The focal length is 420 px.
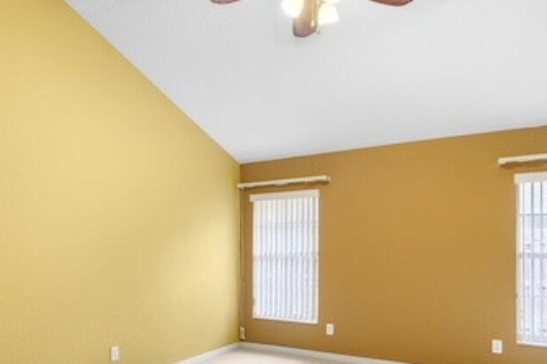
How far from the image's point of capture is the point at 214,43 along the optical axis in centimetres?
359

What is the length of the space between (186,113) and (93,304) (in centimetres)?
226

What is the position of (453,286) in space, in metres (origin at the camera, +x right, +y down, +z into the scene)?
(1.76, 1.06, 4.14)

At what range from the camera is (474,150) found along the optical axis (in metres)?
4.28

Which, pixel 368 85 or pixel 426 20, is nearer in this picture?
pixel 426 20

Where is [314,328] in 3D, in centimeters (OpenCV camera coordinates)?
(47, 174, 473)

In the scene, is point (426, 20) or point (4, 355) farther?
point (426, 20)

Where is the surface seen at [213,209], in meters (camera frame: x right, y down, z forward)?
(-0.73, 0.36, 4.90)

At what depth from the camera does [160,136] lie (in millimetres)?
4241

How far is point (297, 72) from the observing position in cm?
380

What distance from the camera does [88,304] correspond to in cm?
325

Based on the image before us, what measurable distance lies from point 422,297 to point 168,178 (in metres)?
2.87

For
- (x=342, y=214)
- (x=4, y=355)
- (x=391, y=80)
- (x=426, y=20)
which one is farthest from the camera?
(x=342, y=214)

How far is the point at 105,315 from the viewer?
337 cm

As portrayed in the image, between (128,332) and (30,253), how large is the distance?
3.83 ft

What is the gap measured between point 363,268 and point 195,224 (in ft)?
6.31

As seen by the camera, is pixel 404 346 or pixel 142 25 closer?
pixel 142 25

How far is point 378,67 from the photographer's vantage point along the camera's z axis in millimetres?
3649

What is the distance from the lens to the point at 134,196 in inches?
152

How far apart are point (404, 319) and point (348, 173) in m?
1.69

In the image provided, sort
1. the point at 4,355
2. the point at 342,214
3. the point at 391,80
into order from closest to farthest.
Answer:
the point at 4,355, the point at 391,80, the point at 342,214

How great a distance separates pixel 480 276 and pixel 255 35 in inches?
118

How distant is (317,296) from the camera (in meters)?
4.77
